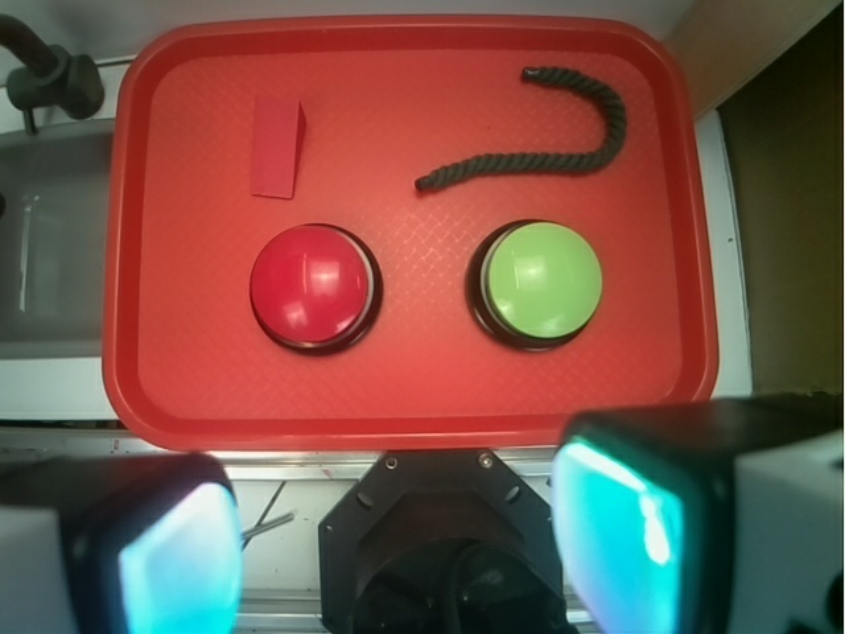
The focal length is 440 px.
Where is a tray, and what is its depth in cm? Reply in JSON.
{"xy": [145, 396], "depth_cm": 29.3}
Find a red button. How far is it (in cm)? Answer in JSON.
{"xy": [314, 284], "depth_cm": 27.2}
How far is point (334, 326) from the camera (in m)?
0.28
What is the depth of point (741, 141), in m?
0.31
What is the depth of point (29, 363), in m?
0.31
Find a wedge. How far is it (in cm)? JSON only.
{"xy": [276, 148], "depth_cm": 30.1}
